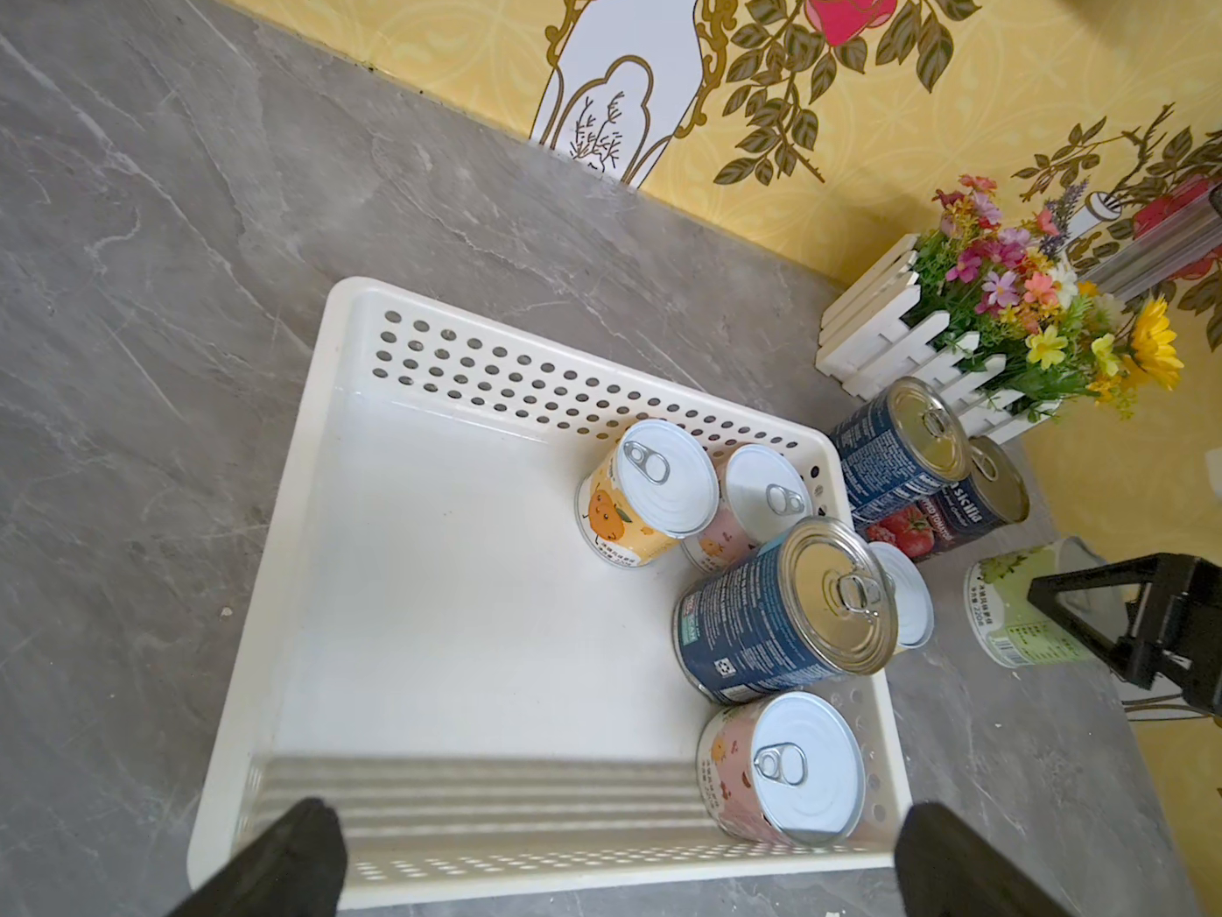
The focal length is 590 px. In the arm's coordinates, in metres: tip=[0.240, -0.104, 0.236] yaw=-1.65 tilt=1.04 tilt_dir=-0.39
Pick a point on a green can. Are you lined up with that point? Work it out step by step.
Green can: pixel (1022, 639)
Where the gripper would land if it went straight down: (382, 837)
Offset right in the image ≈ 0.379 m
Offset up in the image ≈ 0.111 m
Image right, in the arm's axes = (cos(yaw), sin(yaw)) = (cos(-1.65), sin(-1.65)) = (-0.079, -0.997)
Image up, in the arm's axes = (-sin(yaw), cos(yaw)) = (0.997, -0.079)
Move = offset right × image right + offset up × image up = 0.379 × (-0.079, -0.997) + 0.111 × (0.997, -0.079) = (0.081, -0.387) m
Target = tip + move = (0.240, -0.104) + (0.081, -0.387) = (0.321, -0.491) m
Length of the move = √(0.081² + (-0.387)²) = 0.395 m
Lined up (within 0.02 m)? 0.395 ≥ 0.02, so no
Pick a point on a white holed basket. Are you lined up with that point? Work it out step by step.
White holed basket: pixel (462, 690)
Where the gripper would land if it went straight down: (382, 837)
Offset right in the image ≈ 0.030 m
Offset up in the image ≈ 0.068 m
Image right, in the arm's axes = (cos(yaw), sin(yaw)) = (cos(-1.65), sin(-1.65)) = (-0.079, -0.997)
Image up, in the arm's axes = (-sin(yaw), cos(yaw)) = (0.997, -0.079)
Move = offset right × image right + offset up × image up = 0.030 × (-0.079, -0.997) + 0.068 × (0.997, -0.079) = (0.065, -0.035) m
Target = tip + move = (0.240, -0.104) + (0.065, -0.035) = (0.305, -0.139) m
Length of the move = √(0.065² + (-0.035)²) = 0.074 m
Lined up (within 0.02 m)? 0.074 ≥ 0.02, so no
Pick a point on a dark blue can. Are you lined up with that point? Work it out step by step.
Dark blue can: pixel (900, 442)
Where the gripper would land if it went straight down: (382, 837)
Offset right in the image ≈ 0.302 m
Offset up in the image ≈ 0.238 m
Image right, in the arm's axes = (cos(yaw), sin(yaw)) = (cos(-1.65), sin(-1.65)) = (-0.079, -0.997)
Image up, in the arm's axes = (-sin(yaw), cos(yaw)) = (0.997, -0.079)
Move = offset right × image right + offset up × image up = 0.302 × (-0.079, -0.997) + 0.238 × (0.997, -0.079) = (0.213, -0.320) m
Target = tip + move = (0.240, -0.104) + (0.213, -0.320) = (0.453, -0.424) m
Length of the move = √(0.213² + (-0.320)²) = 0.384 m
Lined up (within 0.02 m)? 0.384 ≥ 0.02, so no
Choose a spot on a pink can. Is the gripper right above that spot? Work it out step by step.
Pink can: pixel (783, 774)
Where the gripper would land if it went straight down: (382, 837)
Offset right in the image ≈ 0.195 m
Offset up in the image ≈ 0.030 m
Image right, in the arm's axes = (cos(yaw), sin(yaw)) = (cos(-1.65), sin(-1.65)) = (-0.079, -0.997)
Image up, in the arm's axes = (-sin(yaw), cos(yaw)) = (0.997, -0.079)
Move = offset right × image right + offset up × image up = 0.195 × (-0.079, -0.997) + 0.030 × (0.997, -0.079) = (0.015, -0.197) m
Target = tip + move = (0.240, -0.104) + (0.015, -0.197) = (0.255, -0.301) m
Length of the move = √(0.015² + (-0.197)²) = 0.198 m
Lined up (within 0.02 m)? 0.198 ≥ 0.02, so no
